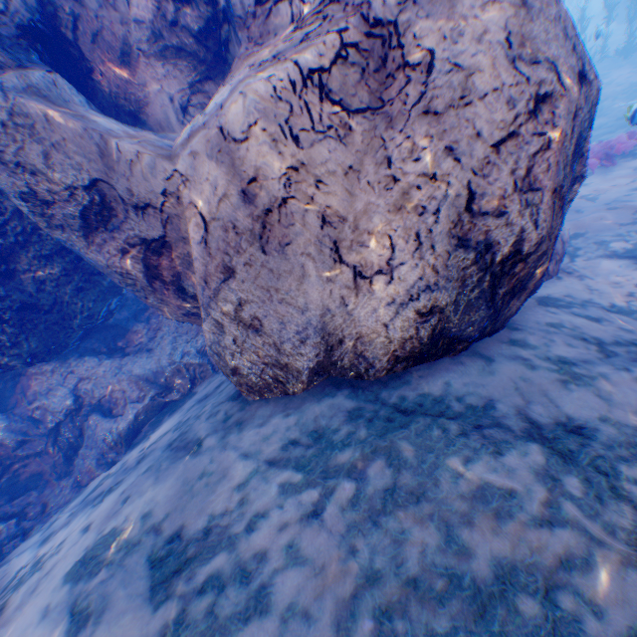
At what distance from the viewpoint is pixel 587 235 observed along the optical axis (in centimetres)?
602

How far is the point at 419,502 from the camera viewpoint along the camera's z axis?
2039 mm

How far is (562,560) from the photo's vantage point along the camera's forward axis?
1.69m

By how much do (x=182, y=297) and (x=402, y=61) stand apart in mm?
3370

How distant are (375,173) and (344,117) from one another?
22.4 inches

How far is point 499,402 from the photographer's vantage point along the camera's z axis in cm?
257

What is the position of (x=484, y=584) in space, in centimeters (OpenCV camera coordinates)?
(86, 138, 165)

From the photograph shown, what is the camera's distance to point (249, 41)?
3848 millimetres

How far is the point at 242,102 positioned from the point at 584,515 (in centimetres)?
379

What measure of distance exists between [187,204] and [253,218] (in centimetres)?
83

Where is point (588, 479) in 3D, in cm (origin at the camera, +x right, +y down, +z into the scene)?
(171, 102, 201)

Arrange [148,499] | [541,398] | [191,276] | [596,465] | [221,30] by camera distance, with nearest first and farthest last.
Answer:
[596,465], [541,398], [148,499], [191,276], [221,30]

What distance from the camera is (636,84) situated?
41.3 feet

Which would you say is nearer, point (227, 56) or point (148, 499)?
point (148, 499)

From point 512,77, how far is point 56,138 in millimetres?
4347

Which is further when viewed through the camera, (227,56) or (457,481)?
(227,56)

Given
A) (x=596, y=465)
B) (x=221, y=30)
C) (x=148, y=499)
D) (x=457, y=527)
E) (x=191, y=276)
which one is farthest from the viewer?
(x=221, y=30)

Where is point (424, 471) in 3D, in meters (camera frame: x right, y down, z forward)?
(0.73, 1.05, 2.20)

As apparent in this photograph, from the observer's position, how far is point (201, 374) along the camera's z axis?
19.1 feet

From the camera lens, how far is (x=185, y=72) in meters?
4.53

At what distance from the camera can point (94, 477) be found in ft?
16.7

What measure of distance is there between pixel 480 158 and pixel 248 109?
6.39 ft

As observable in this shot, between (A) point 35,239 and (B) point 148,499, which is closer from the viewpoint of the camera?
(B) point 148,499
